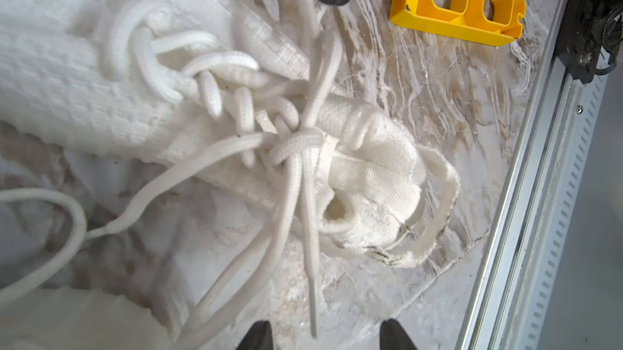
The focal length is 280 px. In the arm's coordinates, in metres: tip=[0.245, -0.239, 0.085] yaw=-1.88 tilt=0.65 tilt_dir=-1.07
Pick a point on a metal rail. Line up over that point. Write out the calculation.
Metal rail: pixel (537, 219)
Where the gripper would land: (268, 268)
Offset right in the picture ≈ 0.286 m
Offset up in the picture ≈ 0.004 m
Picture right, in the arm's axes = (cos(yaw), sin(yaw)) = (cos(-1.88), sin(-1.88)) = (-0.304, -0.953)
Picture up, in the arm's axes = (-sin(yaw), cos(yaw)) = (0.953, -0.304)
Move = offset right × picture right + offset up × picture up = 0.286 × (-0.304, -0.953) + 0.004 × (0.953, -0.304) = (-0.083, -0.274) m
Goal = tip + move = (0.245, -0.239) + (-0.083, -0.274) = (0.162, -0.513) m
Distance to move = √((-0.083)² + (-0.274)²) = 0.286 m
Lined up already (within 0.02 m)? 0.286 ≥ 0.02, so no
